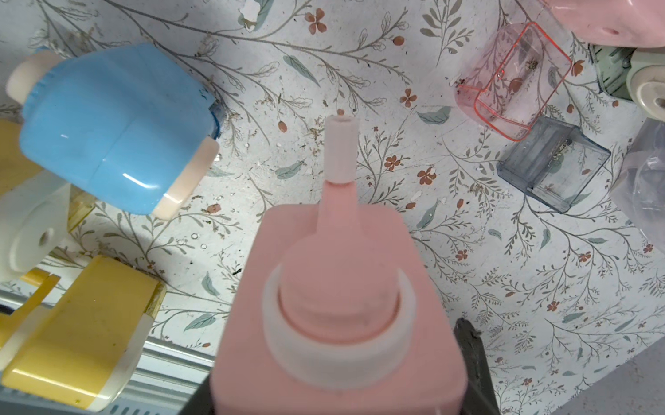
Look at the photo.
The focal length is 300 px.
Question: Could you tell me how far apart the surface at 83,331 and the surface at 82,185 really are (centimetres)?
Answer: 11.9 cm.

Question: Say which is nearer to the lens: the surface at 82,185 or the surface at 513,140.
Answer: The surface at 82,185.

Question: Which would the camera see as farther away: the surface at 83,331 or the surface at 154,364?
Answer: The surface at 154,364.

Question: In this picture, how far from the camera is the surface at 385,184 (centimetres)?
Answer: 25.2 cm.

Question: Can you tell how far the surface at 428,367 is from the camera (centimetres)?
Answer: 6.2 cm.

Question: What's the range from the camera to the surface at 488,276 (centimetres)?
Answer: 32.8 cm.

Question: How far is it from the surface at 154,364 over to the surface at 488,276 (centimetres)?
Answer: 36.3 cm.

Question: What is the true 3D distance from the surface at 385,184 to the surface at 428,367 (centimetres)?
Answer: 19.8 cm.

